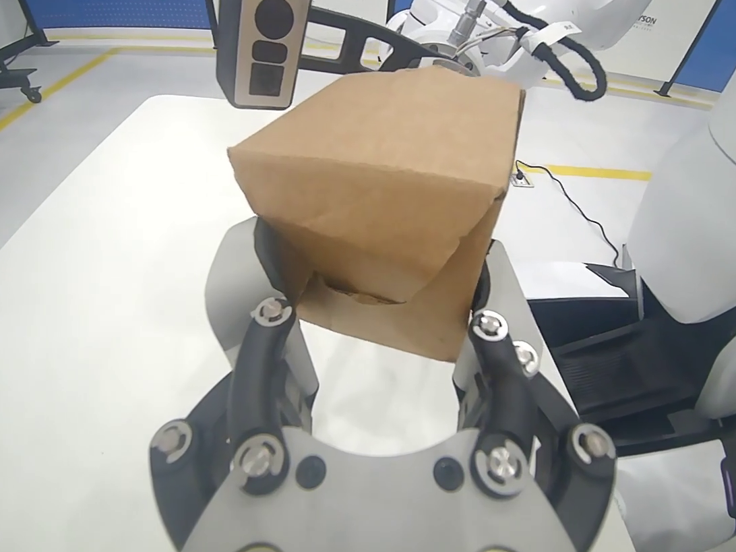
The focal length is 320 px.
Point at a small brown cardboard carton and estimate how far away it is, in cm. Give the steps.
Pixel: (382, 181)
Edges: (229, 153), (493, 226)
Apparent span = sqrt((493 - 229)**2 + (226 - 153)**2) = 274 px
True span ~ 7.6 cm
Distance from the camera = focal length * true span / apparent span = 320 * 7.6 / 274 = 8.9 cm
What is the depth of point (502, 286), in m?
0.10
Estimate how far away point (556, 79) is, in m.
2.97
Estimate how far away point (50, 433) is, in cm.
21.9
